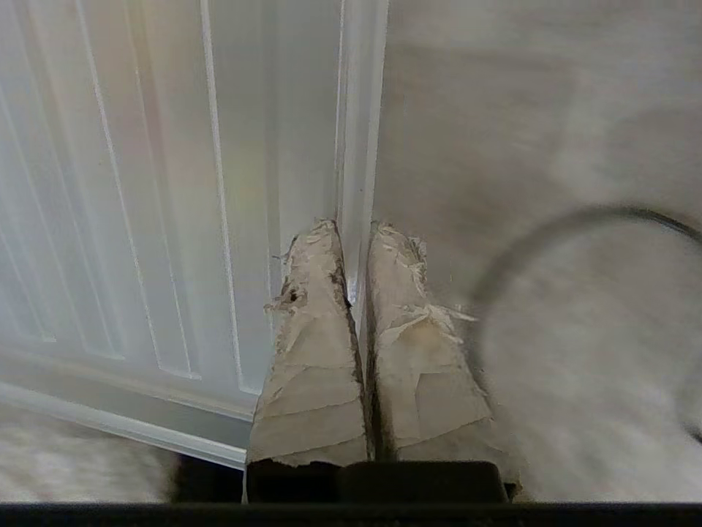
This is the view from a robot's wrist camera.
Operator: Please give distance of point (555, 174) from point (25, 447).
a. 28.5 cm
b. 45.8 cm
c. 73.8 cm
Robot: c. 73.8 cm
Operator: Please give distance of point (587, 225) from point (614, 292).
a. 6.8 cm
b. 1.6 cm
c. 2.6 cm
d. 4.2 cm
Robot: a. 6.8 cm
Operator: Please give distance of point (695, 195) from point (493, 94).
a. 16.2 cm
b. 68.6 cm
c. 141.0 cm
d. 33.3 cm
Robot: a. 16.2 cm
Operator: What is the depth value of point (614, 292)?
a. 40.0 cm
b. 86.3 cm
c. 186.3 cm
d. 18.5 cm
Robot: a. 40.0 cm
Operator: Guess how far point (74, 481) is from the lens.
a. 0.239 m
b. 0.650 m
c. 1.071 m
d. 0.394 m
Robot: b. 0.650 m
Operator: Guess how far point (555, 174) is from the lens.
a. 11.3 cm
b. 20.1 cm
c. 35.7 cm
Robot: c. 35.7 cm
